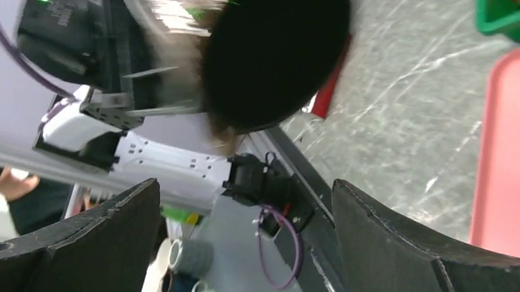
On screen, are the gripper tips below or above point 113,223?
The gripper tips appear above point 113,223 in the picture.

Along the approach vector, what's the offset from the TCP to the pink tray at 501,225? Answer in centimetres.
About 8.6 centimetres along the axis.

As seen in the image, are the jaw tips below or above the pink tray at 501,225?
In the image, the jaw tips are above the pink tray at 501,225.

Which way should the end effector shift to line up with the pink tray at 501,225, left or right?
Right, that's it.

